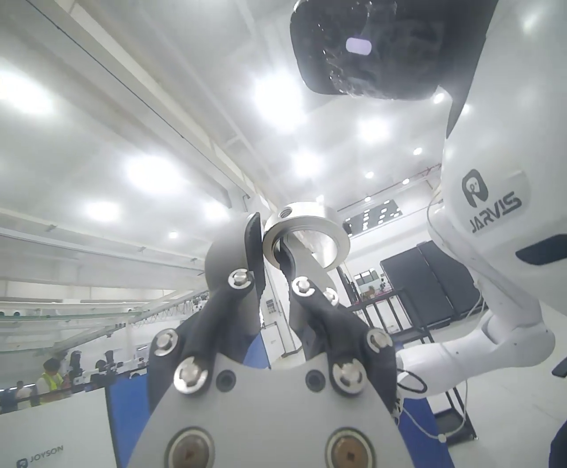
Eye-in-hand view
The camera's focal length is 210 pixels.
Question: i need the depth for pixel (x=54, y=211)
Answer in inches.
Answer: 148.1 in.

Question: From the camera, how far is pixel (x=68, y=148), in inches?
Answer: 135.6 in.

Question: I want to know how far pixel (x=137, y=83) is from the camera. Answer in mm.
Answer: 3402 mm.

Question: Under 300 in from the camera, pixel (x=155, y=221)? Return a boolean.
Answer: True

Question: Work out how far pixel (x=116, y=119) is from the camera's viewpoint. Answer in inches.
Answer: 146.3 in.

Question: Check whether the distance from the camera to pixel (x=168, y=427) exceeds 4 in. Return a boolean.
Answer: False

